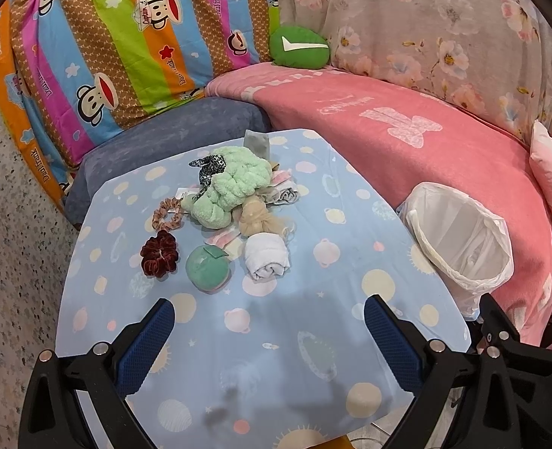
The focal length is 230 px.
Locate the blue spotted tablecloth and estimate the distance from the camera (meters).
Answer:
(267, 362), 0.248 meters

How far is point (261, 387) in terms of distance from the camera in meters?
0.227

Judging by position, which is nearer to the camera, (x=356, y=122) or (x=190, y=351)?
(x=190, y=351)

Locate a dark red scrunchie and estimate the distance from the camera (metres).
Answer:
(159, 255), 0.345 metres

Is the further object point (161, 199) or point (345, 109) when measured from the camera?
point (345, 109)

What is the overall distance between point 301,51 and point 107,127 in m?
1.091

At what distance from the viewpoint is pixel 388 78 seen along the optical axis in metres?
0.952

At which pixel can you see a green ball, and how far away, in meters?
(206, 268), 0.310 meters

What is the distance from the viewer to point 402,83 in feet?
2.972

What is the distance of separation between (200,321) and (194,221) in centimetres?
19.5

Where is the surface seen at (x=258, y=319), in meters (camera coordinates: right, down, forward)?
(-0.022, 0.124, 0.288)

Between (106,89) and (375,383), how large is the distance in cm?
119.1

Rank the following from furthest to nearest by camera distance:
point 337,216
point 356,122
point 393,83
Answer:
1. point 393,83
2. point 356,122
3. point 337,216

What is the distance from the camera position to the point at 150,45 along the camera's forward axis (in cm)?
65.4

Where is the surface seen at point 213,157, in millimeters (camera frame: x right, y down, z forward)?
(-101, -110, 359)

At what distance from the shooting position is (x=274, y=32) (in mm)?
1032

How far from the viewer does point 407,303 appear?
28.3cm

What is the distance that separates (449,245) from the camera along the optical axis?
0.470 meters

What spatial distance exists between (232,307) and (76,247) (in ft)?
1.391

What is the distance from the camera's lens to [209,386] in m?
0.226
